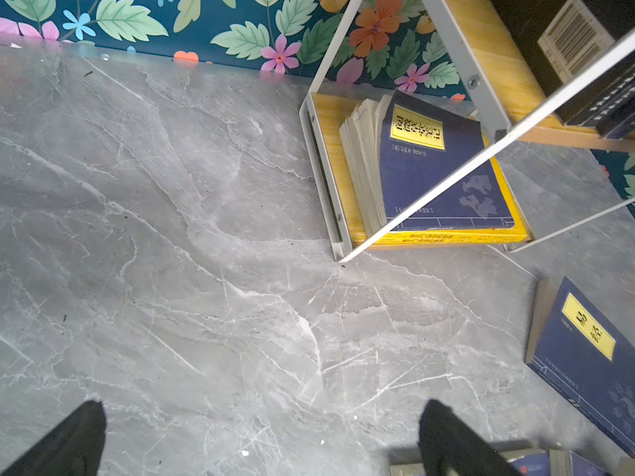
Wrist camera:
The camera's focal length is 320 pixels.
Input: From where this photo was taken, how far away is pixel (50, 395)?
a. 68 mm
b. 118 mm
c. 359 mm
d. 206 mm
Output: d
Input: Distance from pixel (61, 41) to pixel (461, 320)?
a. 969 mm
b. 334 mm
c. 569 mm
Output: c
Input: What distance separates pixel (245, 170) from pixel (89, 271)?
a. 127 mm
b. 188 mm
Output: b
